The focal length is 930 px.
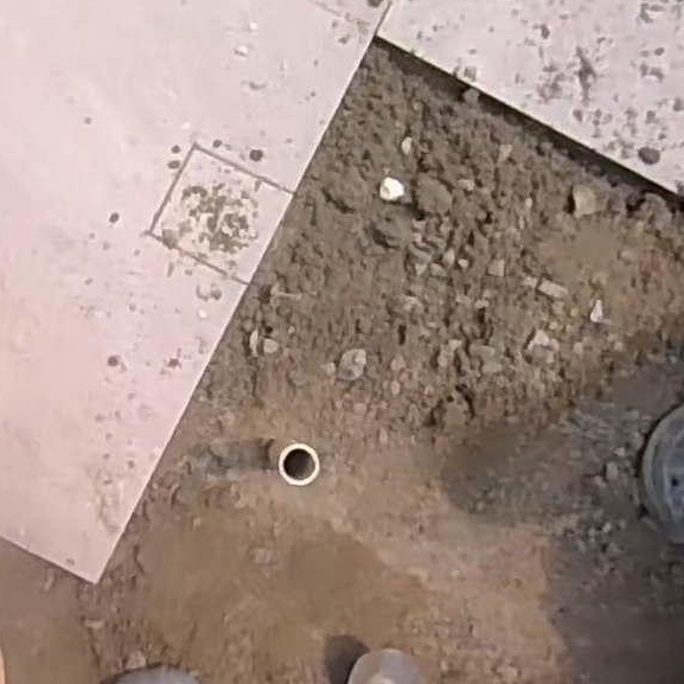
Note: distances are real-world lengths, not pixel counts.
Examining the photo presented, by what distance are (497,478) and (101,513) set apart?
39.5 cm

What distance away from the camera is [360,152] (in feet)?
3.041

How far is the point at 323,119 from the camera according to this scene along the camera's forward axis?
907 mm

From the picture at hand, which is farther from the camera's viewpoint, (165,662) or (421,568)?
(421,568)

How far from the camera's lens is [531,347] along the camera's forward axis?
3.066 feet

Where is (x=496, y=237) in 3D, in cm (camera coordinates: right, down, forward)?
(14.6, -10.4, 93.7)

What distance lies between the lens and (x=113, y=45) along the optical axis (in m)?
0.848

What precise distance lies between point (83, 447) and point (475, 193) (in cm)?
45.4

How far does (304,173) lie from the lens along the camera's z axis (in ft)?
2.964

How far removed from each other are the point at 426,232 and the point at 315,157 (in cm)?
13.4

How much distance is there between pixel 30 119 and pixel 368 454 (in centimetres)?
47.3

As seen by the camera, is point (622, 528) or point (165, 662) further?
point (622, 528)

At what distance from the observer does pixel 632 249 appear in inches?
37.90

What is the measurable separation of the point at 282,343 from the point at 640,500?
38.9 centimetres

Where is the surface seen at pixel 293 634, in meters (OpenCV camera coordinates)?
(-0.051, 0.282, 0.934)

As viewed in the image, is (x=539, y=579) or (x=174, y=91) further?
(x=539, y=579)

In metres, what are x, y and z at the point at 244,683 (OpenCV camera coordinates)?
(-0.096, 0.321, 0.909)

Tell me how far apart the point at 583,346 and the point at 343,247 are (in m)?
0.251

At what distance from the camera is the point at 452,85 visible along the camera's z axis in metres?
0.946

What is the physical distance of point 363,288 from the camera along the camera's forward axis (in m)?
0.941

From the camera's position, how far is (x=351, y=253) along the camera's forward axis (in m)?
0.939
